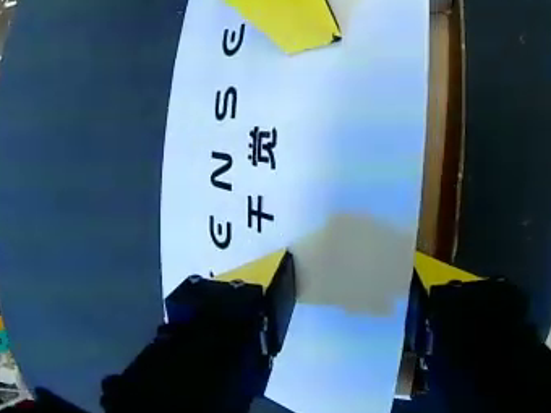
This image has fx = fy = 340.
1. Quick one: depth of the spot at (320, 15)? I need it in centimetres. Return JSON.
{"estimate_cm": 8.2}
2. The spot at (358, 107) to the lid at (331, 138), how far? I need it in centimetres. Return JSON.
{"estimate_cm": 1.3}
3. Checking: how far is the lid at (331, 138) from my camera right now? I need it in centimetres. Return JSON.
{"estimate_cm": 9.8}
4. Along the viewing direction, how far away is the spot at (153, 59)? I need it in centimetres. Return JSON.
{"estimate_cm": 22.0}
